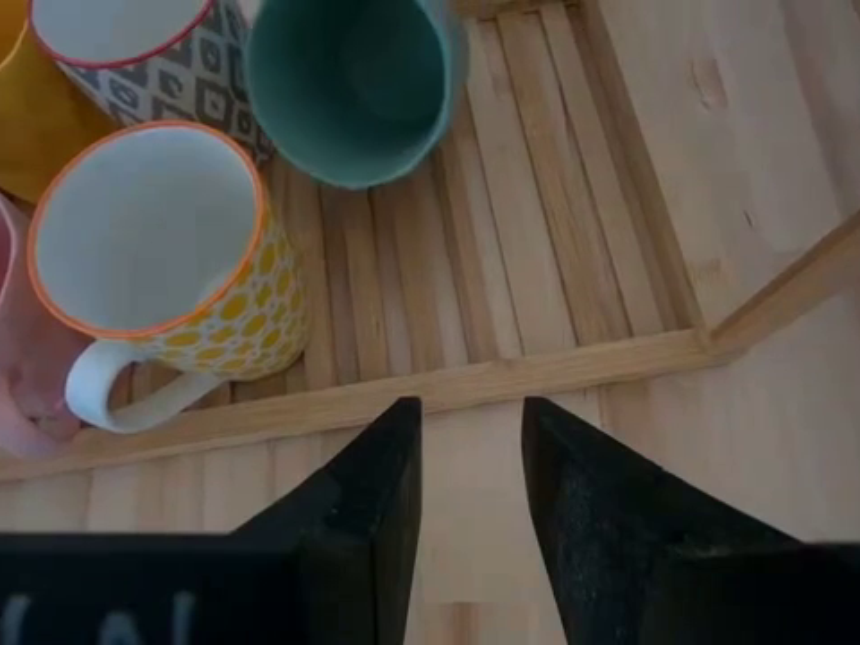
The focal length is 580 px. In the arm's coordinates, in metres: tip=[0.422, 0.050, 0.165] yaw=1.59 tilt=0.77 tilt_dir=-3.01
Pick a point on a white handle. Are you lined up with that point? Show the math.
White handle: at (108, 355)
Where the gripper would land, going straight down: (495, 522)
Gap right in the picture ≈ -0.127 m
Gap up in the picture ≈ 0.044 m
Picture right, in the arm's axes = (cos(yaw), sin(yaw)) = (cos(1.59), sin(1.59)) = (-0.019, 1.000)
Picture up, in the arm's axes = (-sin(yaw), cos(yaw)) = (-1.000, -0.019)
Move = gap right × picture right + gap up × picture up = -0.127 × (-0.019, 1.000) + 0.044 × (-1.000, -0.019) = (-0.042, -0.128) m
Goal = tip + move = (0.422, 0.050) + (-0.042, -0.128) = (0.380, -0.078) m
Distance to move = √((-0.042)² + (-0.128)²) = 0.135 m
Lined up (within 0.02 m)? 0.135 ≥ 0.02, so no
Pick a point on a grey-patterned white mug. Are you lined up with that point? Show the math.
Grey-patterned white mug: at (147, 52)
Where the gripper would land, going straight down: (495, 522)
Gap right in the picture ≈ -0.127 m
Gap up in the picture ≈ 0.165 m
Picture right, in the arm's axes = (cos(yaw), sin(yaw)) = (cos(1.59), sin(1.59)) = (-0.019, 1.000)
Picture up, in the arm's axes = (-sin(yaw), cos(yaw)) = (-1.000, -0.019)
Move = gap right × picture right + gap up × picture up = -0.127 × (-0.019, 1.000) + 0.165 × (-1.000, -0.019) = (-0.163, -0.130) m
Goal = tip + move = (0.422, 0.050) + (-0.163, -0.130) = (0.259, -0.080) m
Distance to move = √((-0.163)² + (-0.130)²) = 0.208 m
Lined up (within 0.02 m)? 0.208 ≥ 0.02, so no
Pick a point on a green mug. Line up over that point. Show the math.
Green mug: at (355, 61)
Where the gripper would land, going straight down: (495, 522)
Gap right in the picture ≈ -0.057 m
Gap up in the picture ≈ 0.210 m
Picture right, in the arm's axes = (cos(yaw), sin(yaw)) = (cos(1.59), sin(1.59)) = (-0.019, 1.000)
Picture up, in the arm's axes = (-sin(yaw), cos(yaw)) = (-1.000, -0.019)
Move = gap right × picture right + gap up × picture up = -0.057 × (-0.019, 1.000) + 0.210 × (-1.000, -0.019) = (-0.209, -0.061) m
Goal = tip + move = (0.422, 0.050) + (-0.209, -0.061) = (0.213, -0.011) m
Distance to move = √((-0.209)² + (-0.061)²) = 0.218 m
Already lined up (within 0.02 m)? 0.218 ≥ 0.02, so no
